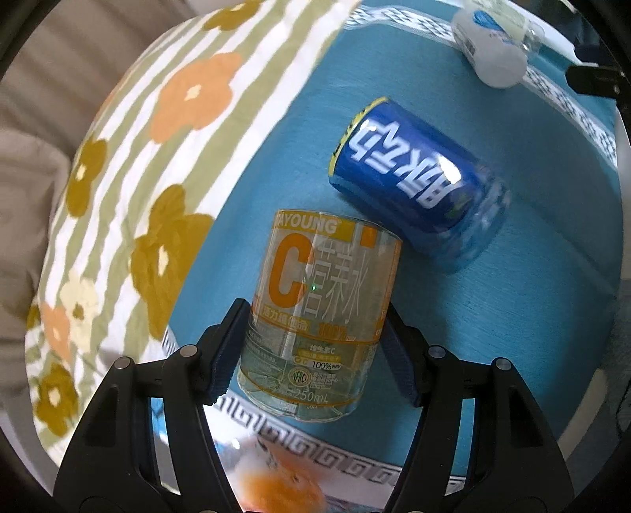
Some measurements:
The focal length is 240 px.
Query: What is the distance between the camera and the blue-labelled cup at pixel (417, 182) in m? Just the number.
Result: 0.097
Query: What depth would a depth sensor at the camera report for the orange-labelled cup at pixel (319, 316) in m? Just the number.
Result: 0.078
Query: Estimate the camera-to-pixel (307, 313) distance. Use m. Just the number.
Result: 0.078
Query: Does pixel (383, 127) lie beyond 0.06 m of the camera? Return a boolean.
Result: True
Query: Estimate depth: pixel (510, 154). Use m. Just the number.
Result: 0.141
